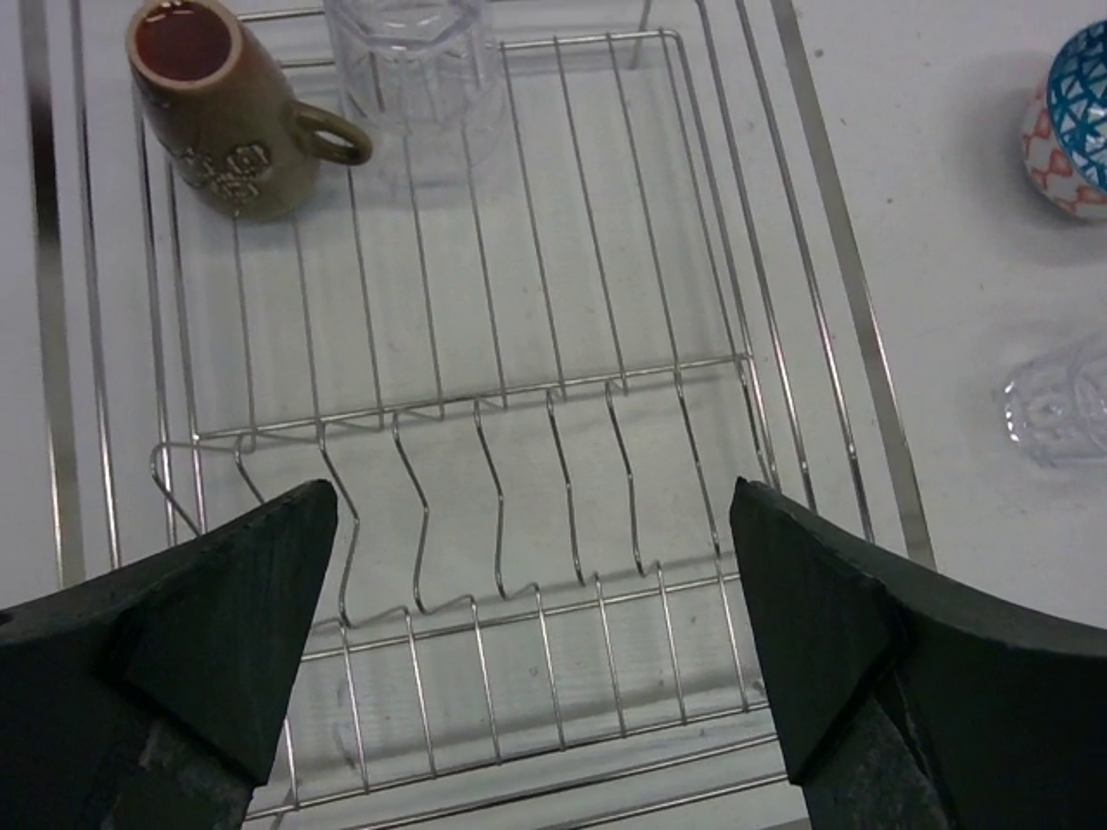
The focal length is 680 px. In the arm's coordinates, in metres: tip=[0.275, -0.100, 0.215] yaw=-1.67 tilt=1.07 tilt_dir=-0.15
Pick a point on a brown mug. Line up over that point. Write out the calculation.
Brown mug: at (244, 142)
Going straight down, the gripper lands at: (504, 557)
Offset right in the picture ≈ -0.114 m
Offset up in the picture ≈ 0.169 m
Picture right, in the arm's axes = (cos(yaw), sin(yaw)) = (cos(-1.67), sin(-1.67)) = (-0.099, -0.995)
Picture up, in the arm's axes = (-sin(yaw), cos(yaw)) = (0.995, -0.099)
Move = offset right × picture right + offset up × picture up = -0.114 × (-0.099, -0.995) + 0.169 × (0.995, -0.099) = (0.179, 0.097) m
New position = tip + move = (0.275, -0.100) + (0.179, 0.097) = (0.454, -0.003) m
Length of the move = √(0.179² + 0.097²) = 0.204 m
Lined up to begin with (within 0.02 m)? 0.204 ≥ 0.02, so no
